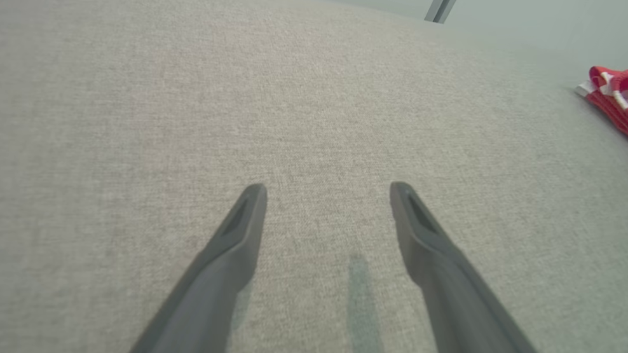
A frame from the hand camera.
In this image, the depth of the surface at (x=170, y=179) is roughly 13.2 cm.
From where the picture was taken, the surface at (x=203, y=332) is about 6.6 cm away.
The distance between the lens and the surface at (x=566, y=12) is 74.7 cm.
